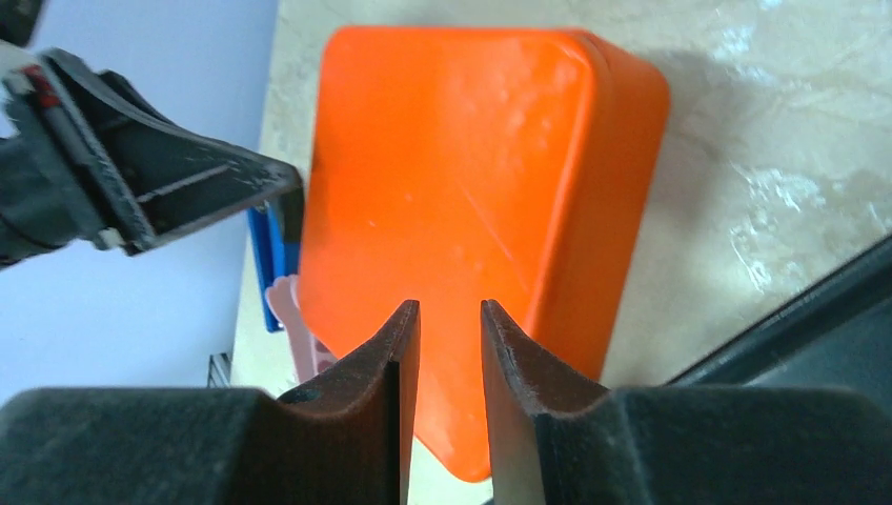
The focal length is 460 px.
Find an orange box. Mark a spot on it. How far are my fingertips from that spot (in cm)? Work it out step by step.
Where the fingertips would meet: at (449, 306), depth ≈ 15.0 cm
Orange box: at (490, 126), depth ≈ 17.6 cm
Ahead = object depth - fingertip depth = 17.6 - 15.0 = 2.6 cm
Right of the fingertips ≈ 1.6 cm
Down from the fingertips ≈ -6.7 cm
Straight-line distance = sqrt(ahead^2 + right^2 + down^2) = sqrt(2.6^2 + 1.6^2 + (-6.7)^2) = 7.4 cm
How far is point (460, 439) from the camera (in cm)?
20.1
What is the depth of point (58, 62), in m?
0.211
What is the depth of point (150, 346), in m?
0.634
